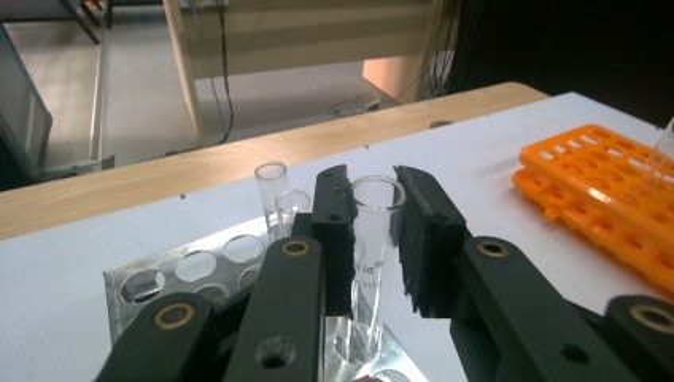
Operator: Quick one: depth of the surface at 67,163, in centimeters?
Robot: 149.2 centimeters from the camera.
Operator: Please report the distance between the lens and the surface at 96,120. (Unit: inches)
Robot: 70.8 inches, roughly.
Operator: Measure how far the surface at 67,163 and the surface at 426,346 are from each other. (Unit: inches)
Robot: It's about 70.3 inches.
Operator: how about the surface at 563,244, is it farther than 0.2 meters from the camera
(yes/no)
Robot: yes
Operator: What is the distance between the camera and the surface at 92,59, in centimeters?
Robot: The surface at 92,59 sits about 246.8 centimeters away.
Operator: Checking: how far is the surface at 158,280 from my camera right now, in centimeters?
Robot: 15.7 centimeters from the camera.
